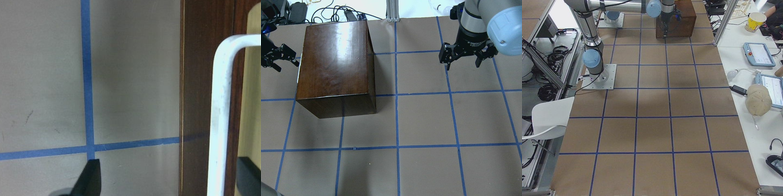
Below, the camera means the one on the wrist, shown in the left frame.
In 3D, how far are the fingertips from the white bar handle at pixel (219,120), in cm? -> approx 4.8 cm
